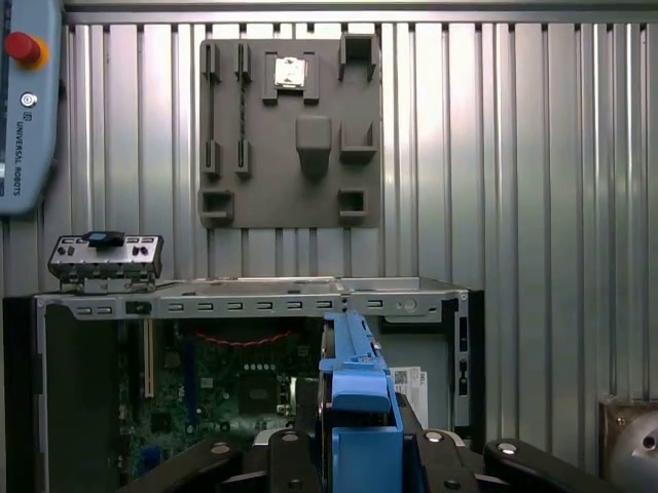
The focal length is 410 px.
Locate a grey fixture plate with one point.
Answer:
(289,135)

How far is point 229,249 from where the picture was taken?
0.473 m

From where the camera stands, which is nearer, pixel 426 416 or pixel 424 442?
pixel 424 442

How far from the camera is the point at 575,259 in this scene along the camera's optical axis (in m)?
0.482

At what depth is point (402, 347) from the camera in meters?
0.318

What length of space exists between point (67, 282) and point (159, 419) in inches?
7.78

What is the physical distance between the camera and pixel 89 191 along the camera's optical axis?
1.543 feet

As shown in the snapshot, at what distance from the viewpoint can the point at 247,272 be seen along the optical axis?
1.554 ft

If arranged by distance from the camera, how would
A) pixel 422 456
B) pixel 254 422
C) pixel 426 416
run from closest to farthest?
pixel 422 456 < pixel 426 416 < pixel 254 422

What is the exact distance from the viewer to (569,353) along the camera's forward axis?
482 millimetres

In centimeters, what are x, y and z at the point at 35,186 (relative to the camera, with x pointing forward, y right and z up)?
(43.7, -31.9, 7.1)

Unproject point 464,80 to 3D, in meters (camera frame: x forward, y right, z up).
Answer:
(0.479, 0.160, 0.204)

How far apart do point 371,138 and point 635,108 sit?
331mm

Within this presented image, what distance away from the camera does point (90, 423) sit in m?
0.386

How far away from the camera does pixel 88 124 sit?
470mm

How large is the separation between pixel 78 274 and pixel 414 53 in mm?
427

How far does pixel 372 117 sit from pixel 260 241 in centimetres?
19.4

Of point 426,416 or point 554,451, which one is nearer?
point 426,416
